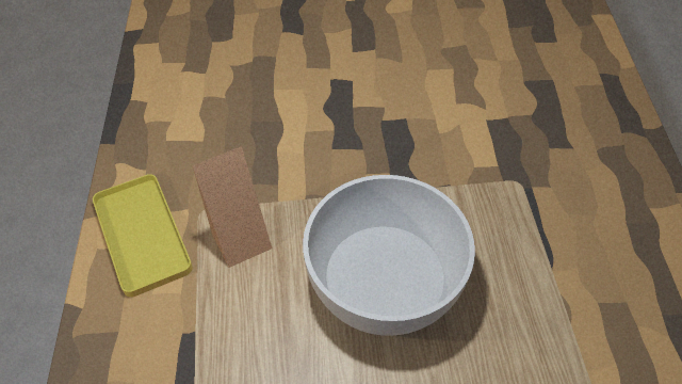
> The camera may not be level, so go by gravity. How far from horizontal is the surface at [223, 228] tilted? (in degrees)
69 degrees
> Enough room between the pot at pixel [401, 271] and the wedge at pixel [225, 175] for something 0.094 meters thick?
nope
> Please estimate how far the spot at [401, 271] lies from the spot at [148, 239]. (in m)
0.284 meters
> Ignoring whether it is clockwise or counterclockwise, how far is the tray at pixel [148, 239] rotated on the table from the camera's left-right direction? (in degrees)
64 degrees
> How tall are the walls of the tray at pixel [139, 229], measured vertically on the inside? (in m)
0.010 meters
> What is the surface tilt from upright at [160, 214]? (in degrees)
90 degrees
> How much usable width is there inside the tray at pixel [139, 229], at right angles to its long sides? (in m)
0.073 meters
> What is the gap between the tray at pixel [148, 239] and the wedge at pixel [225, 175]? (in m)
0.033 meters
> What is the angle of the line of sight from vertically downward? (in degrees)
37 degrees
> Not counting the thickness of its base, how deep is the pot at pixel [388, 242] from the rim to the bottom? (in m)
0.066 meters
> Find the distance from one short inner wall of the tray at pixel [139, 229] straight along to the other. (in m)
0.142 meters
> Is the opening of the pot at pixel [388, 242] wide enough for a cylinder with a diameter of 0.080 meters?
yep
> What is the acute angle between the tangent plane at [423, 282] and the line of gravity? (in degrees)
90 degrees
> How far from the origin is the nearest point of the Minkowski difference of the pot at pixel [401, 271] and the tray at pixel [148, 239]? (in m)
0.132 meters
